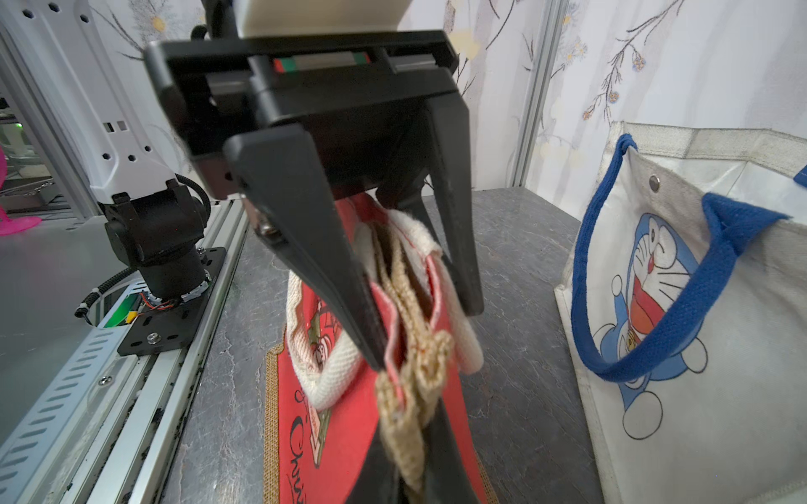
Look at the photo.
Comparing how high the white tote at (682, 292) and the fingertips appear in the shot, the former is higher.
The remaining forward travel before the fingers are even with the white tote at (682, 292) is 7.4 cm.
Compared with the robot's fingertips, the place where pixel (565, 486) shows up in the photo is lower.
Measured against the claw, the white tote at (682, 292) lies right.
